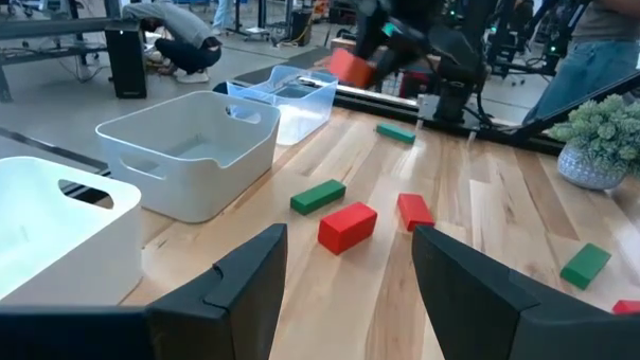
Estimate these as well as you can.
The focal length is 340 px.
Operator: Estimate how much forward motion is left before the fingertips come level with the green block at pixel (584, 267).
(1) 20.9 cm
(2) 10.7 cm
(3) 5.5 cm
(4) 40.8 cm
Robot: (1)
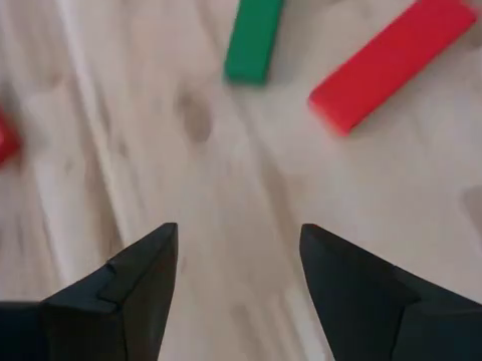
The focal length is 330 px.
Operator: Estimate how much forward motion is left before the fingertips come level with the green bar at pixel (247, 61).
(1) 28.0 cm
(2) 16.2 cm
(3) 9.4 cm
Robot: (3)
